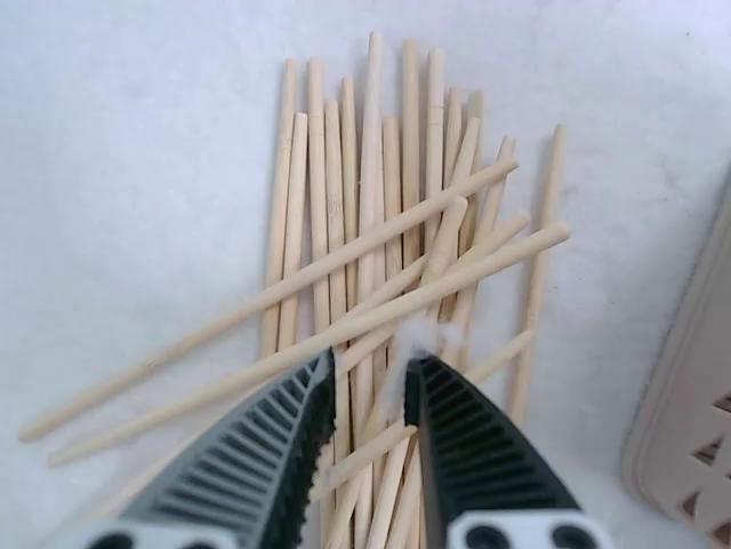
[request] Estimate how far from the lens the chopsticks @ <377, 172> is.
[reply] 17.1 cm.
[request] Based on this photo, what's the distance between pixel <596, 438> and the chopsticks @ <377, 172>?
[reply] 11.7 cm.
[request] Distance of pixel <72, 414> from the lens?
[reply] 18.3 cm.
